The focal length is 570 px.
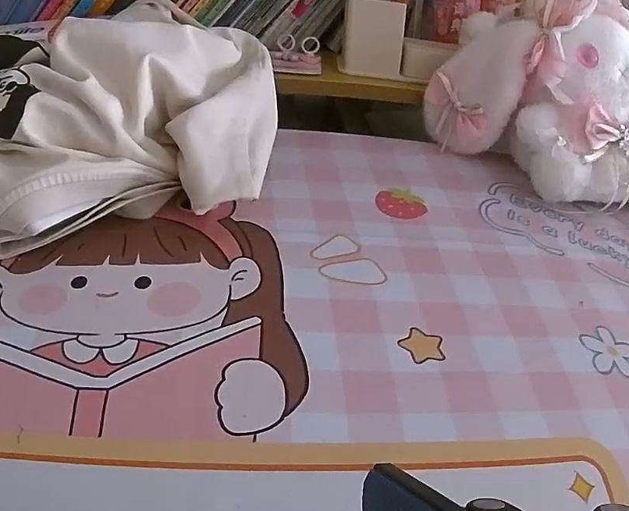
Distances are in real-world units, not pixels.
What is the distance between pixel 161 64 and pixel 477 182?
10.22 inches

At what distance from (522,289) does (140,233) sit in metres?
0.24

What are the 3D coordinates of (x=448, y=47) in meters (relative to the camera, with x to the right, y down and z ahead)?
(0.131, -0.191, 0.510)

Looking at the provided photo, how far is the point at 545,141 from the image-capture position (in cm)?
42.2

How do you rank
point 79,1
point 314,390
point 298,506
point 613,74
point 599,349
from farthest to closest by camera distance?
point 79,1 → point 613,74 → point 599,349 → point 314,390 → point 298,506

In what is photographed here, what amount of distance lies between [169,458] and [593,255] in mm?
333

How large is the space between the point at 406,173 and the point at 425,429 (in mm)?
244

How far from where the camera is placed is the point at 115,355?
273 mm

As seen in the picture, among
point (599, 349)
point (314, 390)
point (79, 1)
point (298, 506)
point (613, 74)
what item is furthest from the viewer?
point (79, 1)

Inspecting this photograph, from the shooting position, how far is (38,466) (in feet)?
0.70

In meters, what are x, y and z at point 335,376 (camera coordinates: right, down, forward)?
(0.011, 0.058, 0.281)

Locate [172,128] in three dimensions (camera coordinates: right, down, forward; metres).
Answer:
(-0.086, -0.081, 0.354)

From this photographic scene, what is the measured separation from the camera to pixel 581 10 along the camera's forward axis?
406mm

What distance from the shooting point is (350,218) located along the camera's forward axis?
0.40m

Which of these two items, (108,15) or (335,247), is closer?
(335,247)

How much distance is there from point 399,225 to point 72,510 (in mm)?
275

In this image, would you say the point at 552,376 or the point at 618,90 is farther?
the point at 618,90

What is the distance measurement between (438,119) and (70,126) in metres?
0.30

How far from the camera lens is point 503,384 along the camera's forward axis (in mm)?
291

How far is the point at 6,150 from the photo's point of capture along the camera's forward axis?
0.33 m

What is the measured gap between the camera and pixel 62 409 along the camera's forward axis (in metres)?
0.24

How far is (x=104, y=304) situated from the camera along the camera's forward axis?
0.30 m

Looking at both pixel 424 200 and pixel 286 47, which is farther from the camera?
pixel 286 47
